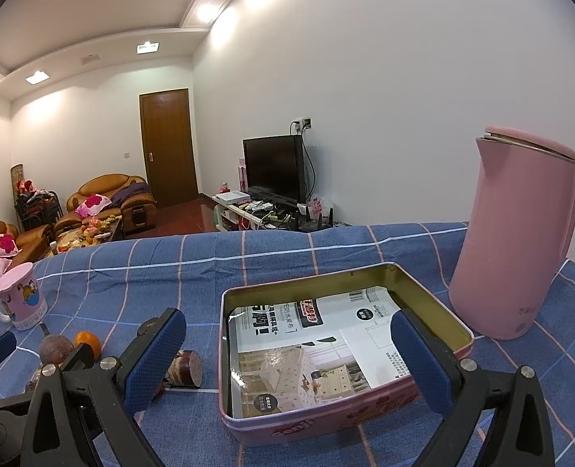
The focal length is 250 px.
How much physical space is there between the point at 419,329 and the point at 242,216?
1771mm

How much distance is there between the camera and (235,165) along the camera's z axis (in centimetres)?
274.8

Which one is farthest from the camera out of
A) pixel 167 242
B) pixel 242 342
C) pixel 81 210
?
pixel 81 210

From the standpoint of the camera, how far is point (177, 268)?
1.015ft

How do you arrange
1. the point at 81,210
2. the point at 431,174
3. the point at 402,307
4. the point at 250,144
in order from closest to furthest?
the point at 402,307 → the point at 431,174 → the point at 250,144 → the point at 81,210

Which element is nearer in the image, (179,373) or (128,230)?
(179,373)

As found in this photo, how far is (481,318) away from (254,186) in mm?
2018

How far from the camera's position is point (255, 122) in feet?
7.066

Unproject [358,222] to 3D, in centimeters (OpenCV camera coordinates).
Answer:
(41.7, -6.7, 141.2)

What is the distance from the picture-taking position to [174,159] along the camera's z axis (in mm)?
3895

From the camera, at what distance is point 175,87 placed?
11.433 ft

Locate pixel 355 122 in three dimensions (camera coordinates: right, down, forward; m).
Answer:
(0.376, -0.612, 1.234)

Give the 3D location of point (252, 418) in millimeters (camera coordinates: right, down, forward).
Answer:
(-21, 109, 115)

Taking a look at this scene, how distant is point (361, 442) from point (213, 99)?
11.766 ft

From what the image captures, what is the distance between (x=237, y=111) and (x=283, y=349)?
2663mm

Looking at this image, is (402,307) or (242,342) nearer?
(242,342)

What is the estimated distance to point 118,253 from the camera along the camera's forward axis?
1.059 feet

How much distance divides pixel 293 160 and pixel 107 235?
1515 millimetres

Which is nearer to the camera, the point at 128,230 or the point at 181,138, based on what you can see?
the point at 128,230

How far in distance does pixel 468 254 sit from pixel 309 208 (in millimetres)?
1271

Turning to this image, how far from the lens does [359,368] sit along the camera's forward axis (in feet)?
0.629

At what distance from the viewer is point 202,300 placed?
0.289 meters

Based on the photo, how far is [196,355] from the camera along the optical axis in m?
0.194
